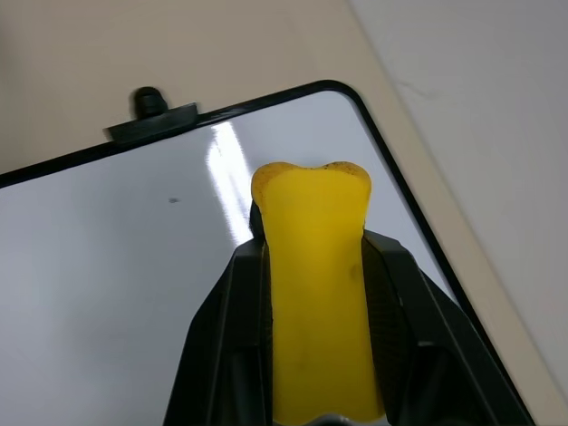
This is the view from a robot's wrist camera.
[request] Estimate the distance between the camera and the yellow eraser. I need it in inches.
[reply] 3.7
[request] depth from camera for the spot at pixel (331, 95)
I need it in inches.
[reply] 5.4
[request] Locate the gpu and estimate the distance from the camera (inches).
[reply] no gpu in this image
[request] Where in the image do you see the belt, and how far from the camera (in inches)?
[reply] not in frame
